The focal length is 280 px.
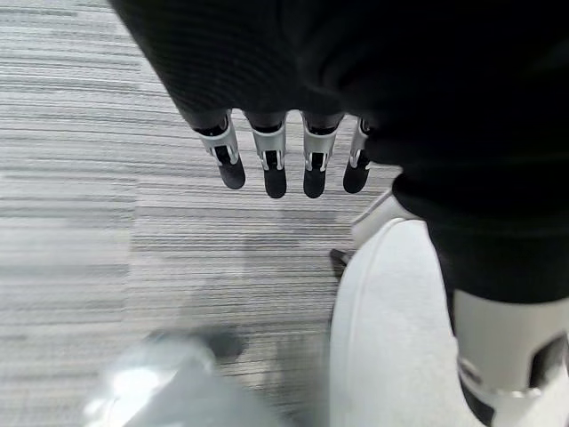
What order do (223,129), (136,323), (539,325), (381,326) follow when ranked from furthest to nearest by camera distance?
(136,323) → (381,326) → (223,129) → (539,325)

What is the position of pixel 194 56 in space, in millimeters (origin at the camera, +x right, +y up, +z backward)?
(-22, 40, -65)

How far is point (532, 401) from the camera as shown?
0.228 ft

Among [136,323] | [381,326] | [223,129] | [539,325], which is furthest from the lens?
[136,323]

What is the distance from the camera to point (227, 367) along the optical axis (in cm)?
53.3

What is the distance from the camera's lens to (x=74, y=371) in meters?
0.491

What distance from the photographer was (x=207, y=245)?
0.592 metres

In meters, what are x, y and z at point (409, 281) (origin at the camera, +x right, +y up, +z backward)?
(0.123, -0.054, -0.288)

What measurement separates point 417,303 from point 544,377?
227mm

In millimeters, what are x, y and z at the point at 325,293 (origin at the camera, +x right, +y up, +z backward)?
(77, -140, -609)

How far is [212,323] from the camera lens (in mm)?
551

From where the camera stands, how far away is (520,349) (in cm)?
6.3

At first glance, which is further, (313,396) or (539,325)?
(313,396)

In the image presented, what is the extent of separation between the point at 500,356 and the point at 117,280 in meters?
0.616

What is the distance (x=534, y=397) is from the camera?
6.8 cm

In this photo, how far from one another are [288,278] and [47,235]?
48.0 cm

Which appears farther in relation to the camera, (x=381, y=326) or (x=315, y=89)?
(x=381, y=326)

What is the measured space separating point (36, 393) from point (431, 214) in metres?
0.680

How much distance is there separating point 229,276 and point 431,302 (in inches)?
16.10

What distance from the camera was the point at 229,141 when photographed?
0.135 metres

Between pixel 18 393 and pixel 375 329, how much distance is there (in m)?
0.604

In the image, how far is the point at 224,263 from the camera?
23.14 inches

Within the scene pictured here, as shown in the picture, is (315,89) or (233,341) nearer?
(315,89)
